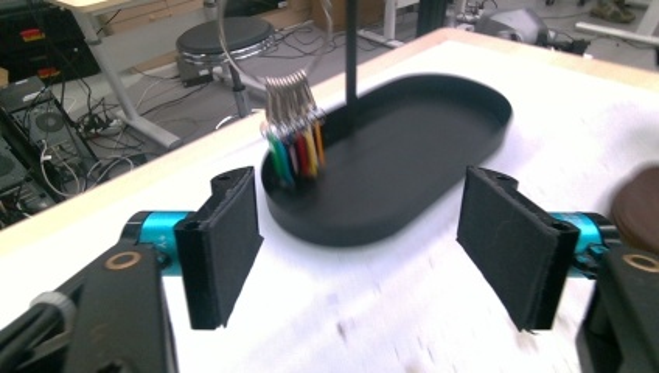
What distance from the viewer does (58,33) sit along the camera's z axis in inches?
77.91

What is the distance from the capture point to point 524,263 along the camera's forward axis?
0.079 m

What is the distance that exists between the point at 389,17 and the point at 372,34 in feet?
0.682

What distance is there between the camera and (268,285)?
0.256m

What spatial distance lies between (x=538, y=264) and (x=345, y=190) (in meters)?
0.254

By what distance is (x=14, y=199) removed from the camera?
1128 millimetres

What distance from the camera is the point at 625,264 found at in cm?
6.6

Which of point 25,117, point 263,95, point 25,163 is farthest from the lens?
point 263,95

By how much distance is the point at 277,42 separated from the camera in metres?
2.408

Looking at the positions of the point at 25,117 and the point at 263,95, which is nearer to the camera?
the point at 25,117

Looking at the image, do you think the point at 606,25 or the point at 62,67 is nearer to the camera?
the point at 62,67

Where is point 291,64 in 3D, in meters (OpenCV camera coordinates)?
(-0.239, -0.761, 2.101)

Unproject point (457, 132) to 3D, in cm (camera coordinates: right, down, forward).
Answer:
(14.6, -6.1, 38.5)

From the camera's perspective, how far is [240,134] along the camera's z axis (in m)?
0.441

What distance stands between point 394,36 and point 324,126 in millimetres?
2067

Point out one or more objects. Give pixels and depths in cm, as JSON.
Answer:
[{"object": "tray", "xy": [404, 156], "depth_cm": 35.9}, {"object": "tags", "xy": [296, 148], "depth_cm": 30.7}]

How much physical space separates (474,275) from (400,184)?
0.365 feet

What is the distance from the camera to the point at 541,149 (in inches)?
13.95
